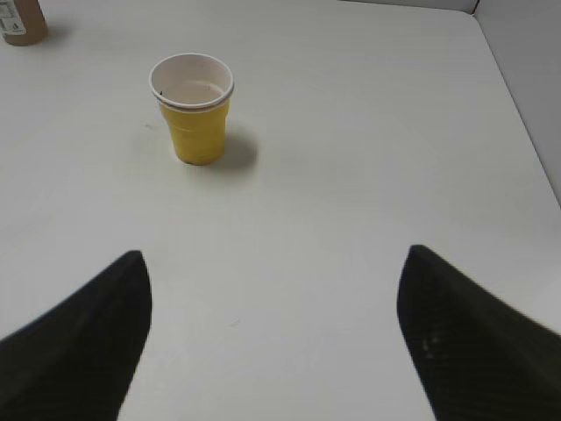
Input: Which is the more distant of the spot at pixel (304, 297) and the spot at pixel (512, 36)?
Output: The spot at pixel (512, 36).
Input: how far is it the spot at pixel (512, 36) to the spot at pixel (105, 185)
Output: Roughly 0.494 meters.
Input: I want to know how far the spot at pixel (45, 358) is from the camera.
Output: Roughly 0.069 meters.
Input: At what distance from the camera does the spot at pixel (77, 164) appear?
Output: Roughly 0.402 meters.
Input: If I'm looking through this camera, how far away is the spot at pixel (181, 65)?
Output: Roughly 0.385 meters.
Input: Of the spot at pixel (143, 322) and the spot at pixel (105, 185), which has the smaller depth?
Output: The spot at pixel (143, 322).
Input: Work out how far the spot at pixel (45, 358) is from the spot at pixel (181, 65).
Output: Roughly 0.350 meters.
